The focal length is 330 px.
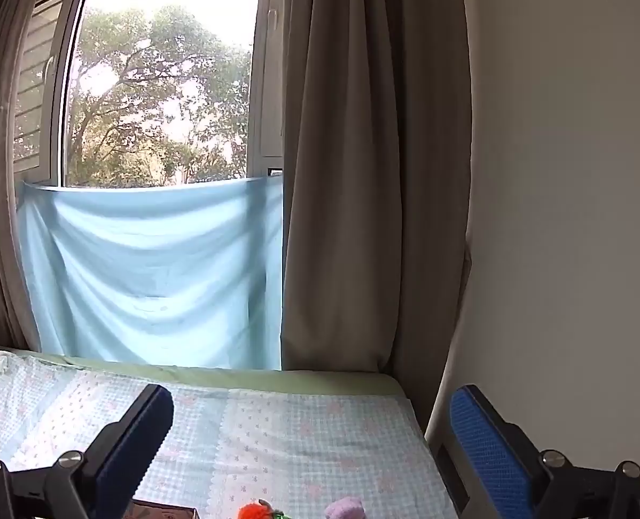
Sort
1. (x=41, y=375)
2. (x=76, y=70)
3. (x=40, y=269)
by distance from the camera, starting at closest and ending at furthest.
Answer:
(x=41, y=375) → (x=76, y=70) → (x=40, y=269)

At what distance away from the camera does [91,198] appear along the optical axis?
1.074m

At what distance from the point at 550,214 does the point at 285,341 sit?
87.9 centimetres

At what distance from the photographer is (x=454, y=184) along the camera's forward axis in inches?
35.00

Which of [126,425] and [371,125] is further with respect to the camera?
[371,125]

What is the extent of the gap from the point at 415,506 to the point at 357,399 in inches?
15.83

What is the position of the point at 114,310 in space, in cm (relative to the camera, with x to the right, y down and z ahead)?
(-86.9, 19.3, 117.8)

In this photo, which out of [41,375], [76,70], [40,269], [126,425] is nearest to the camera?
[126,425]

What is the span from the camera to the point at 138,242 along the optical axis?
113.1 cm

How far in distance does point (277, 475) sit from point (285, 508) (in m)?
0.095

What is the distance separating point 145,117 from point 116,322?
85.8 centimetres

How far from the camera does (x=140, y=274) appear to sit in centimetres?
115.5

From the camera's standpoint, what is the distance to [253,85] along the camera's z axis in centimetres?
104.6

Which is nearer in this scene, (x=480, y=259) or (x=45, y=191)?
(x=480, y=259)

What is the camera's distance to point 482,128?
82.3 centimetres

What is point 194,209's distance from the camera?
1.127 metres

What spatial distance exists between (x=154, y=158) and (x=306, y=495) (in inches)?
47.71

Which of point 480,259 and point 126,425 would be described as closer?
point 126,425

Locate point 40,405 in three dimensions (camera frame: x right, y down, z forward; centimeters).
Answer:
(-91.4, 44.4, 69.2)

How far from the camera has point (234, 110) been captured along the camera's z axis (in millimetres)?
1092

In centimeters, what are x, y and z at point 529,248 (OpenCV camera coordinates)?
(47.9, -3.7, 64.4)

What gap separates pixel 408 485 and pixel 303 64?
1.129 metres

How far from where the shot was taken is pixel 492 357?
0.759 meters
